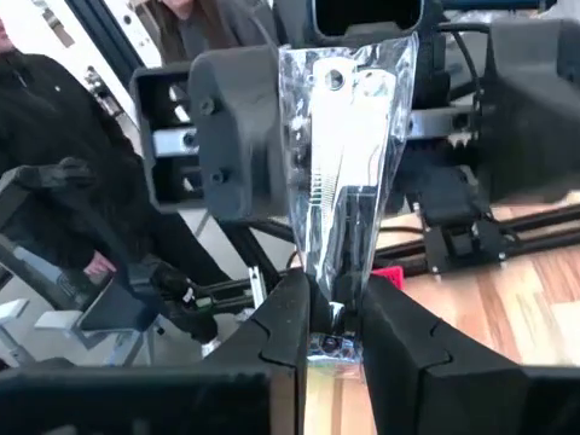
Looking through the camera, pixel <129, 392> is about four centimetres away.
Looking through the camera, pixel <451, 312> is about sixty-one centimetres away.
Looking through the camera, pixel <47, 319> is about one hundred seventy-four centimetres away.
